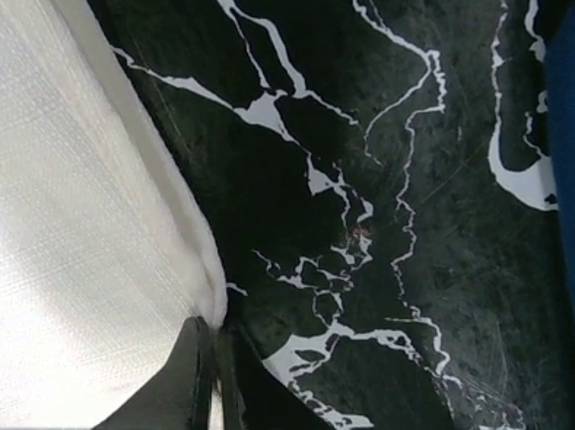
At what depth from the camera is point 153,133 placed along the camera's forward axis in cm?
12.5

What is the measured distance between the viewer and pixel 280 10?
0.383 feet

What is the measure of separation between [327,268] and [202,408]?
6.5 cm

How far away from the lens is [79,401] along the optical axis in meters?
0.160

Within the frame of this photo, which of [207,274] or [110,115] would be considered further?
[207,274]

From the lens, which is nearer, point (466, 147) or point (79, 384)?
point (466, 147)

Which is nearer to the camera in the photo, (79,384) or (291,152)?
(291,152)

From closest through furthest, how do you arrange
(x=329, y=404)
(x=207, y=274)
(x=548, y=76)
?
(x=548, y=76), (x=207, y=274), (x=329, y=404)

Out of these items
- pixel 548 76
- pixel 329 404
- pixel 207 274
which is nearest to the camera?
pixel 548 76

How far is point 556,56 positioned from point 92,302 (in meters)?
0.117

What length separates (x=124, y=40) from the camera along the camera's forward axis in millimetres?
117

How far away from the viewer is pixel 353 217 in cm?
13.9

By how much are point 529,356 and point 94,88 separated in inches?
5.23

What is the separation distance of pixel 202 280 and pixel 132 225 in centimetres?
2.2

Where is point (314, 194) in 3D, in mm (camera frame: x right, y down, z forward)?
(6, -5, 135)

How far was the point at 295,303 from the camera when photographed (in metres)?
0.150

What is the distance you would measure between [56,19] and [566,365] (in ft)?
0.514

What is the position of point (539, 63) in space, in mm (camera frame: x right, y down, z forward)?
(51, -31, 125)

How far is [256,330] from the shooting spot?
15.3 cm

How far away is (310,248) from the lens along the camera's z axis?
0.467ft

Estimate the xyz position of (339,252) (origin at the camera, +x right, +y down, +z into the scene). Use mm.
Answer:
(12, 10, 143)

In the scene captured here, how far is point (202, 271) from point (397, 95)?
2.40 inches

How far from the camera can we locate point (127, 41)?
0.117 m
